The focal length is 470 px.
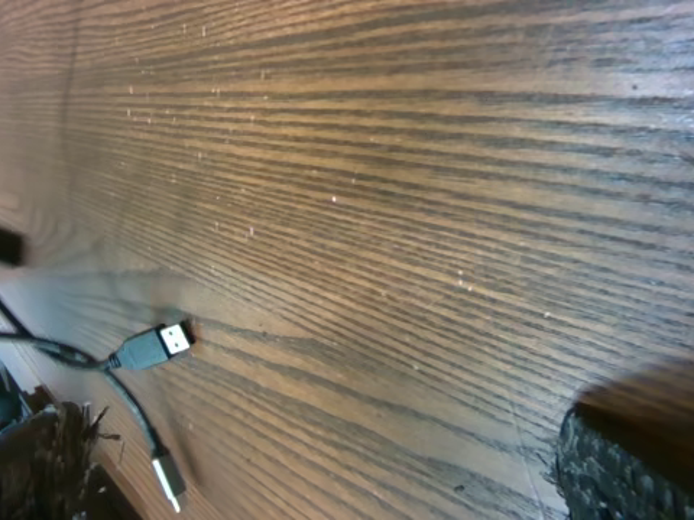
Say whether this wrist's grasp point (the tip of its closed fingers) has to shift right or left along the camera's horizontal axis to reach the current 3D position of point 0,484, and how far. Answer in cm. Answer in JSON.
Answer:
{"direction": "left", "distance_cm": 4.7}

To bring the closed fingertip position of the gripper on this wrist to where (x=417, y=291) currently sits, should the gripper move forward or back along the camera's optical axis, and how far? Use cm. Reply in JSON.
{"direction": "forward", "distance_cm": 2.3}

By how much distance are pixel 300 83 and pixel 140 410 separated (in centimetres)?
22.3

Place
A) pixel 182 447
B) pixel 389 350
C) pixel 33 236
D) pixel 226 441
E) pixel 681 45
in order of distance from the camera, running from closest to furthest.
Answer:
pixel 681 45 → pixel 389 350 → pixel 226 441 → pixel 182 447 → pixel 33 236

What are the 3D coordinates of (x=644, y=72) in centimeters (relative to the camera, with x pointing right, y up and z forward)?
(4.9, 3.1, 7.8)

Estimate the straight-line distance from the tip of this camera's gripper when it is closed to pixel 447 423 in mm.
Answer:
39

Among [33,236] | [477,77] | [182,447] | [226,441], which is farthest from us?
[33,236]

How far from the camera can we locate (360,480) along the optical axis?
5.86 inches

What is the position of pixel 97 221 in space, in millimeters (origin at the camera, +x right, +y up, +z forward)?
(-142, 22, 262)

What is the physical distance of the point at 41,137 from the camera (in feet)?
1.001

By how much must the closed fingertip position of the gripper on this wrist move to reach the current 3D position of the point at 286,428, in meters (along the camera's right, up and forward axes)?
(-0.019, -0.027, 0.077)

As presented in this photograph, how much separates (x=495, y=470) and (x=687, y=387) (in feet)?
0.157

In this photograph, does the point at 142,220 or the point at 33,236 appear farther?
the point at 33,236

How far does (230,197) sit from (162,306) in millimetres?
89

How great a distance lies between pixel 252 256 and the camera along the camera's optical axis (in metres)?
0.164

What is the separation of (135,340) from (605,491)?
0.687 feet

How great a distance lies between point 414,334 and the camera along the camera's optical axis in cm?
12.2

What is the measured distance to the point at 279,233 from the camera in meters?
0.151

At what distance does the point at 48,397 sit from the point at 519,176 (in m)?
0.518

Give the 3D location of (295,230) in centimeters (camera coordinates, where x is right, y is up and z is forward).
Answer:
(-1.6, 0.9, 14.5)

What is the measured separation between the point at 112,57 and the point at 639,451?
0.779 ft

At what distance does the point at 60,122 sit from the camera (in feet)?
0.894

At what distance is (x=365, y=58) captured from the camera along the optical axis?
114 mm

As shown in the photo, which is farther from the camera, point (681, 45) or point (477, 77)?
point (477, 77)

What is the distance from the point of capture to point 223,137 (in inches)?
6.36

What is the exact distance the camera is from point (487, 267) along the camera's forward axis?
10.4 centimetres

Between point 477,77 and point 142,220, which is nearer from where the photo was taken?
point 477,77
